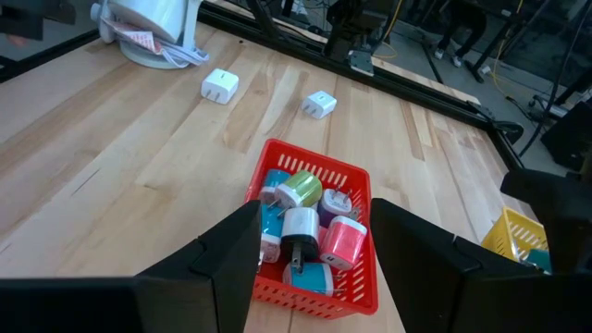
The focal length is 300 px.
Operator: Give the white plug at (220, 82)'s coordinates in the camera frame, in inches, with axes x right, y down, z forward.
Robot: (-4.0, -4.4, 16.4)
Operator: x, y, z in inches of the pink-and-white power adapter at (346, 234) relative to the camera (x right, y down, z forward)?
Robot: (1.7, 2.3, 9.7)
